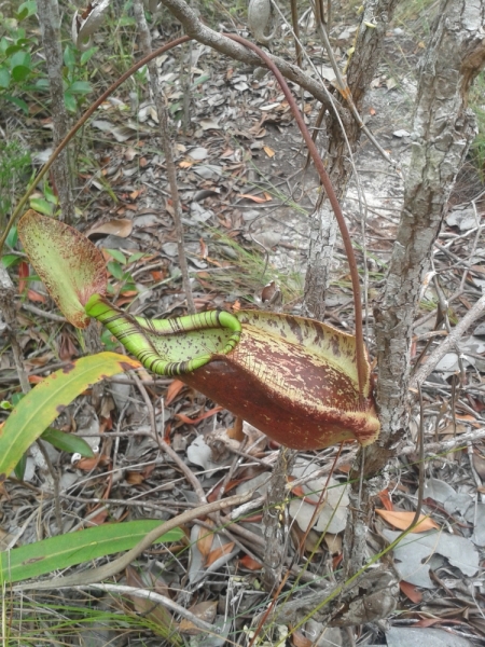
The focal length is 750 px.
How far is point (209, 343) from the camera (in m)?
0.494
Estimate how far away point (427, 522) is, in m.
0.653
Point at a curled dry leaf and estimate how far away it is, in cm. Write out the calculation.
Pixel: (407, 520)
Edges: (377, 513), (439, 527)
Apparent size = sqrt((439 - 377)^2 + (527 - 513)^2) = 64 px
True size: about 5.5 cm
Depth = focal length * true size / apparent size = 750 * 5.5 / 64 = 64.5 cm
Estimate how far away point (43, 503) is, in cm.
71.8
